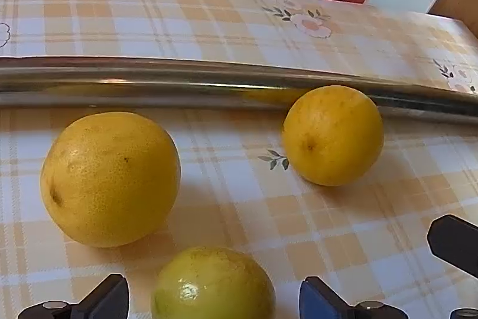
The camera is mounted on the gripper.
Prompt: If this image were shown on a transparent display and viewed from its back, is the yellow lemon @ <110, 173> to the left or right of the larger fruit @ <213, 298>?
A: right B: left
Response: A

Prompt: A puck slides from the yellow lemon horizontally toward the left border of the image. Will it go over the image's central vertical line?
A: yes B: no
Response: B

